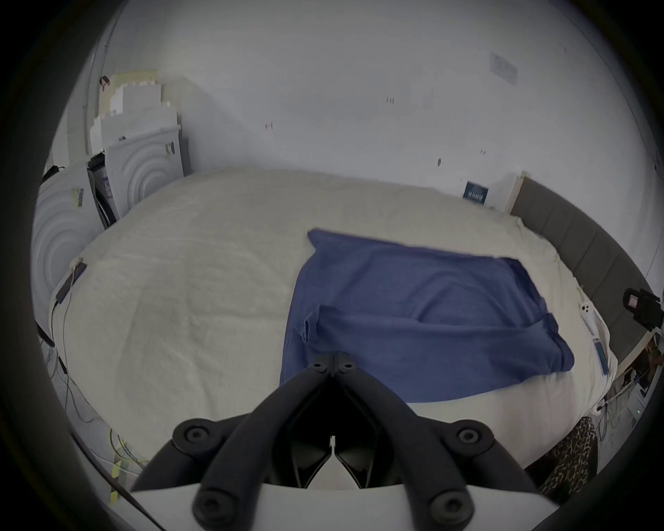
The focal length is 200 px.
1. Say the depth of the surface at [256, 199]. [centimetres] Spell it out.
Sixty-one centimetres.
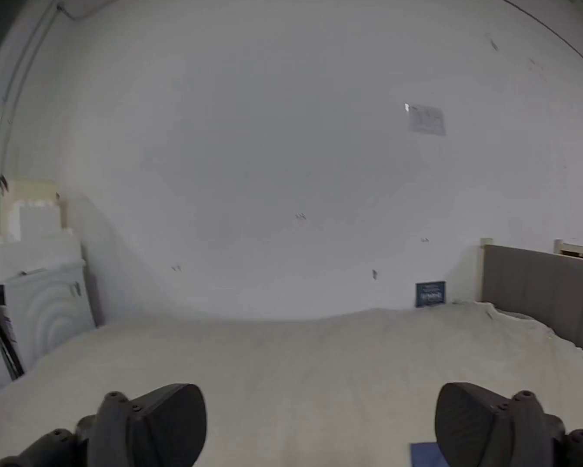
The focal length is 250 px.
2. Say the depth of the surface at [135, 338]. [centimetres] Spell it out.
Eighty-five centimetres.
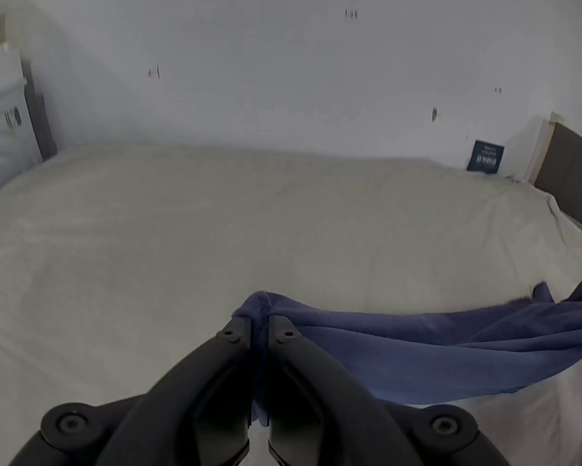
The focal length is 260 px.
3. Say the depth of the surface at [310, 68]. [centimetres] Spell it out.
Sixty-nine centimetres.
